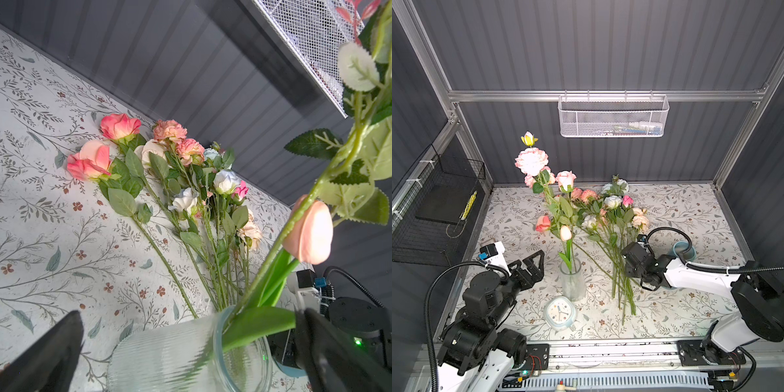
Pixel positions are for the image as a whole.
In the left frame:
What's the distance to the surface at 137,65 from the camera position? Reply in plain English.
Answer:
The camera sees the surface at 137,65 at a depth of 56.2 cm.
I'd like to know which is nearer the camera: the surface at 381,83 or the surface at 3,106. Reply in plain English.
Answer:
In this photo, of the surface at 381,83 and the surface at 3,106, the one closer to the camera is the surface at 381,83.
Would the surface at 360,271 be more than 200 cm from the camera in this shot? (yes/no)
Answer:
no
